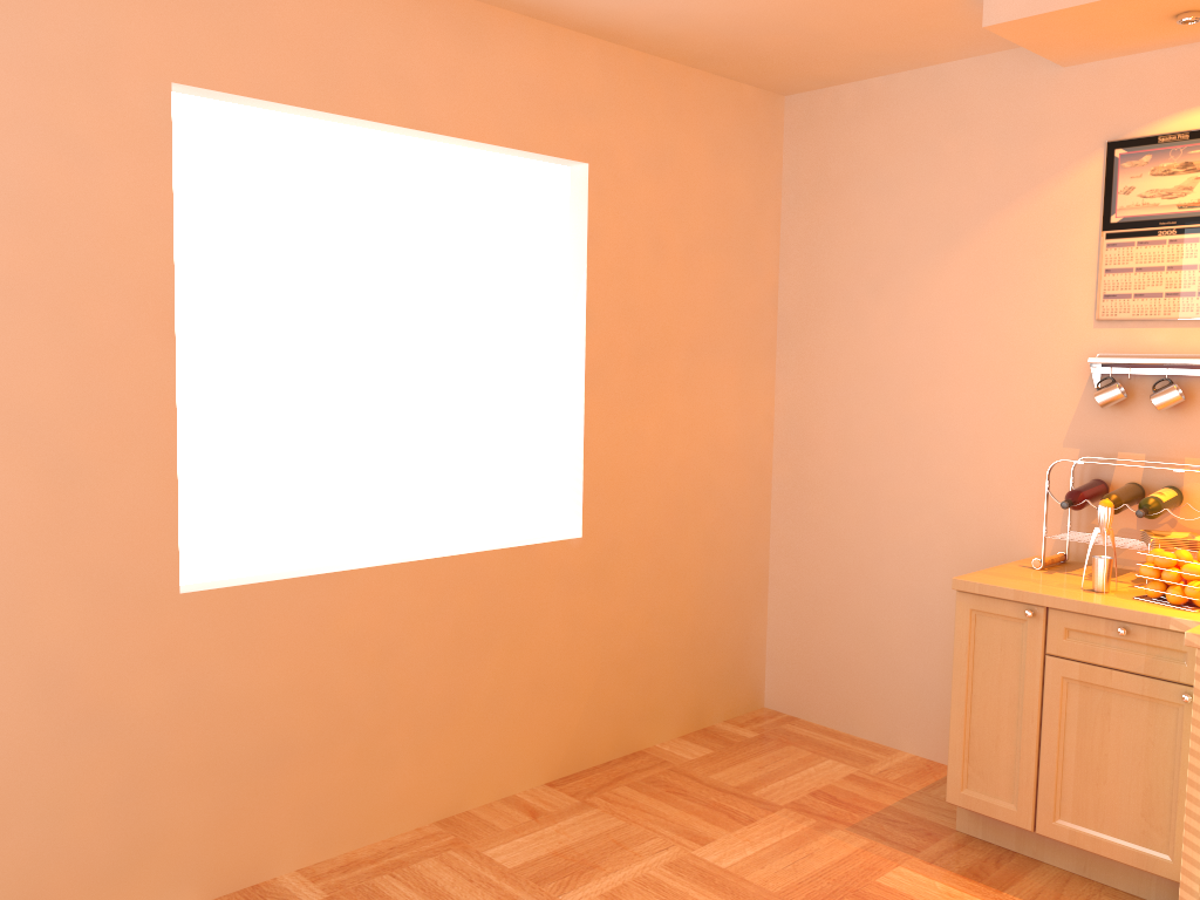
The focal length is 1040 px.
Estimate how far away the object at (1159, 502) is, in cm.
331.5
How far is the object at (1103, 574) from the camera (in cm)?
317.8
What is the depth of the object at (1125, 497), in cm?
339.8
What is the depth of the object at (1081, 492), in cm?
348.2
